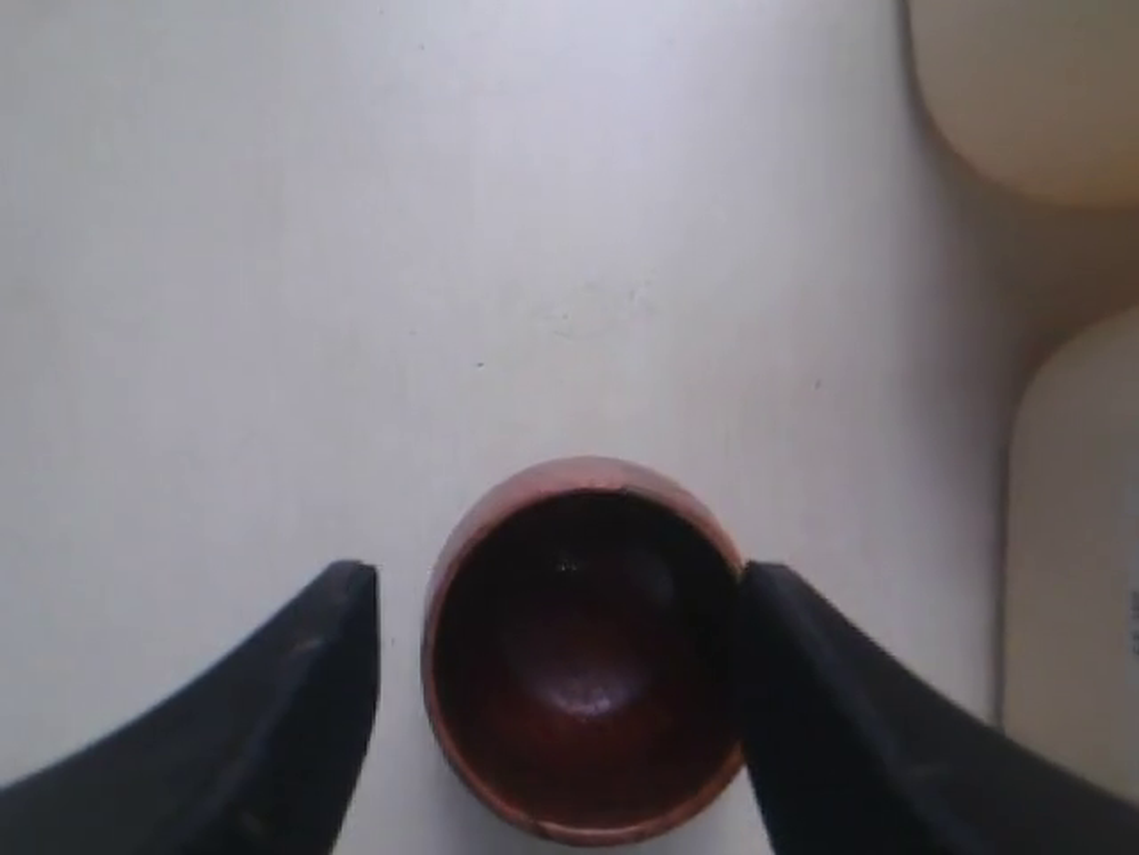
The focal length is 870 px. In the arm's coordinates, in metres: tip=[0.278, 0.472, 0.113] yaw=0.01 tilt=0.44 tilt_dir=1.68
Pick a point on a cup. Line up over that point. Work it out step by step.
Cup: pixel (586, 668)
Going straight down, the gripper lands at: (574, 547)
Gap right in the picture ≈ 0.004 m
Gap up in the picture ≈ -0.030 m
Picture right, in the arm's axes = (cos(yaw), sin(yaw)) = (cos(0.01), sin(0.01)) = (1.000, 0.010)
Picture up, in the arm's axes = (-sin(yaw), cos(yaw)) = (-0.010, 1.000)
Move = gap right × picture right + gap up × picture up = 0.004 × (1.000, 0.010) + (-0.030) × (-0.010, 1.000) = (0.004, -0.030) m
New position = tip + move = (0.278, 0.472) + (0.004, -0.030) = (0.282, 0.442) m
Length of the move = √(0.004² + (-0.030)²) = 0.030 m
Lined up already (within 0.02 m)? 0.030 ≥ 0.02, so no
